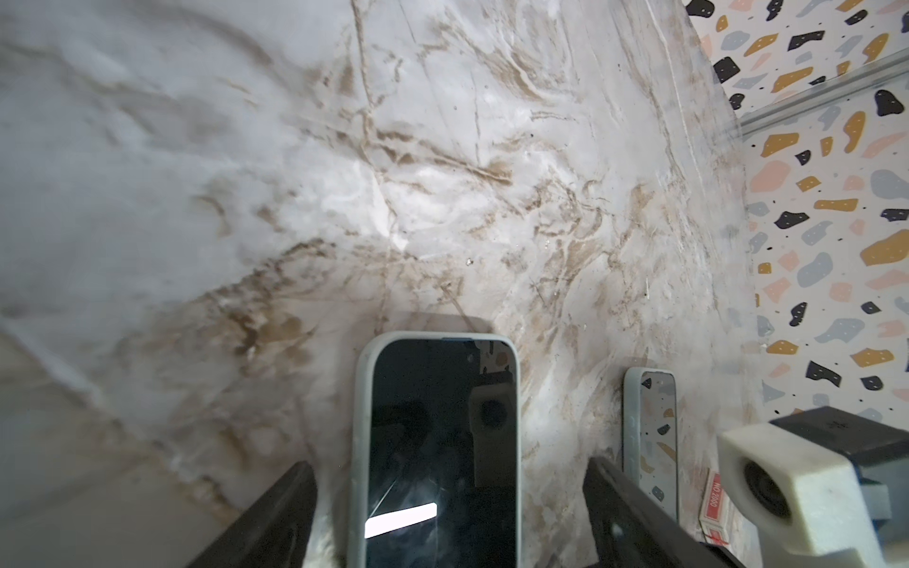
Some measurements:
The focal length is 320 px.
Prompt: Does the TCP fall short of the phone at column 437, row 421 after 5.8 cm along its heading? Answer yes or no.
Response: no

